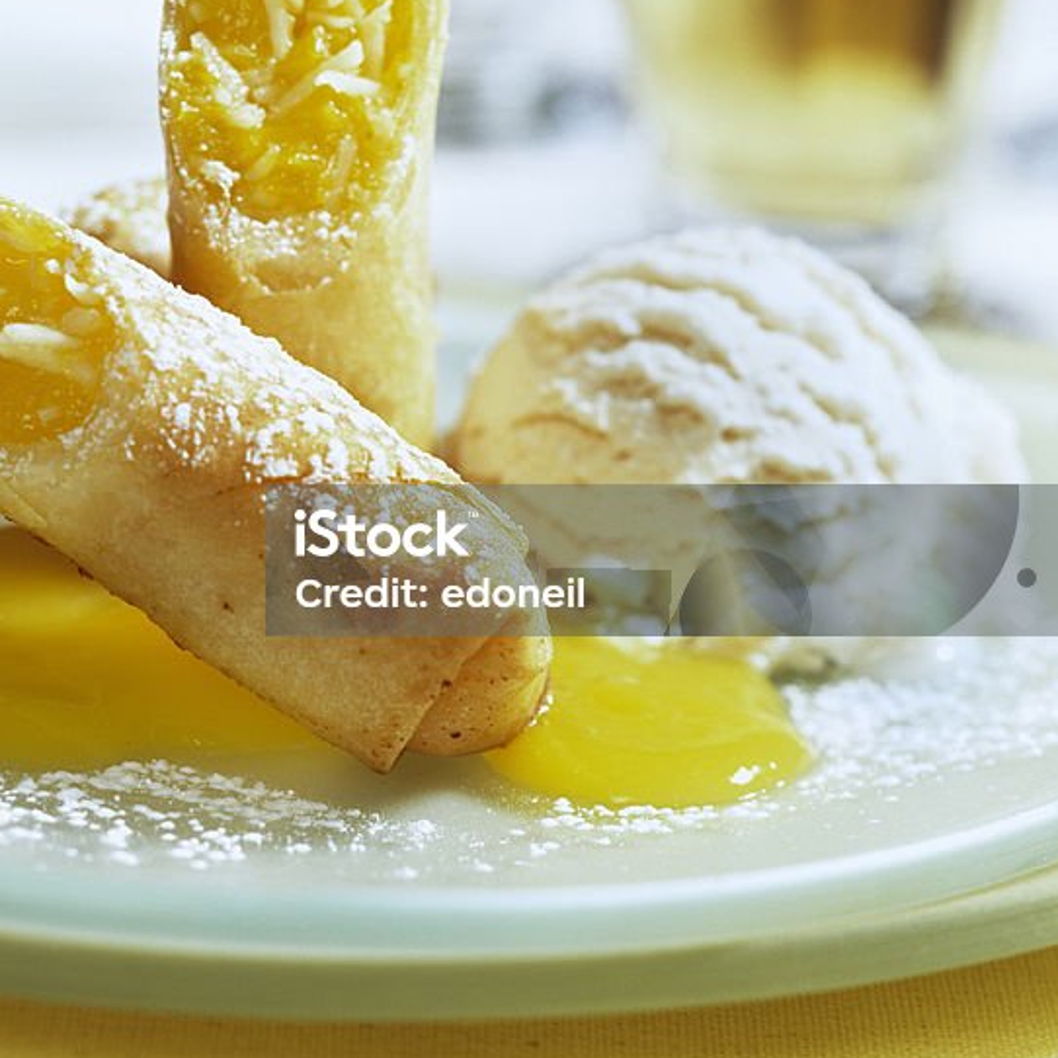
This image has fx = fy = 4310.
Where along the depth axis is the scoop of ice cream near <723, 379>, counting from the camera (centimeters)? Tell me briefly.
Its depth is about 50.9 cm.
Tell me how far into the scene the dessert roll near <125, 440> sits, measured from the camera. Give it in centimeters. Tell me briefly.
45.1 cm, roughly.
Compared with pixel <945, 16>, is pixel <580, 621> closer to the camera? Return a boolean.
True
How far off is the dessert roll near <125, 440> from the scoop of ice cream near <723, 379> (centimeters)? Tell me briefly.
I get 9.0 cm.
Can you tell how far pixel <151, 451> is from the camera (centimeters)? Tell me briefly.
Looks like 45.0 cm.
